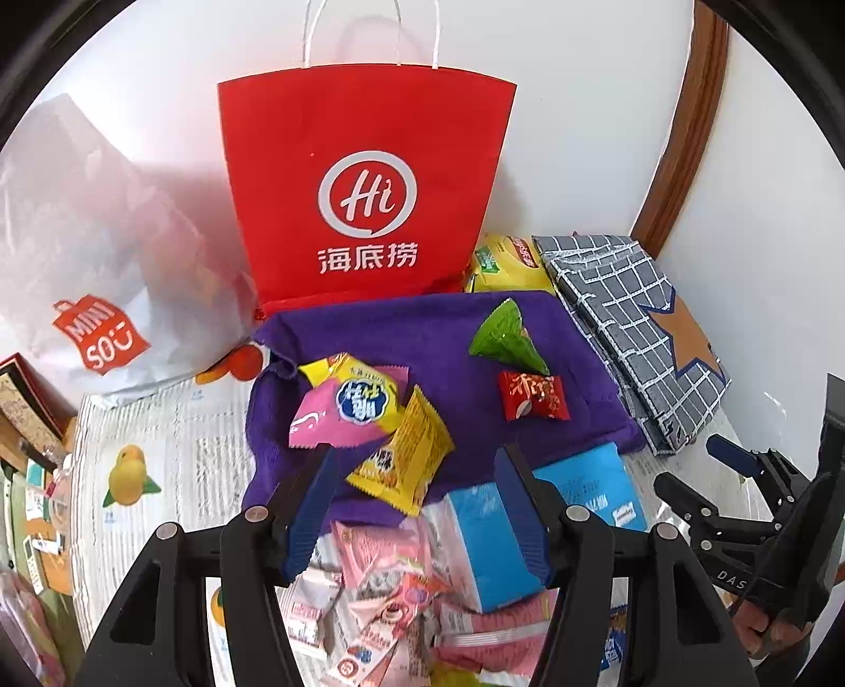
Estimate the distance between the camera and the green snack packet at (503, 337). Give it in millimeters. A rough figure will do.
319 mm
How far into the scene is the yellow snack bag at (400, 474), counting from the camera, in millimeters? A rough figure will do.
212 mm
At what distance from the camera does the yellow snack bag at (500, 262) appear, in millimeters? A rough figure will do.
387 mm
